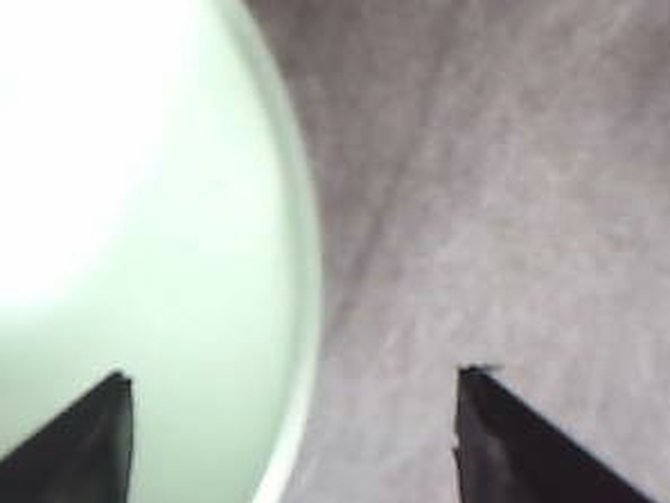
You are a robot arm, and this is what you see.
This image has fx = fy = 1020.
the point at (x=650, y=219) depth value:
17 cm.
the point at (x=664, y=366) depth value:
17 cm.
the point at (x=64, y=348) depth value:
18 cm.
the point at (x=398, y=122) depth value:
17 cm.
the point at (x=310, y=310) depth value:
15 cm.
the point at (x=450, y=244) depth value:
17 cm.
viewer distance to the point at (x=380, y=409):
18 cm.
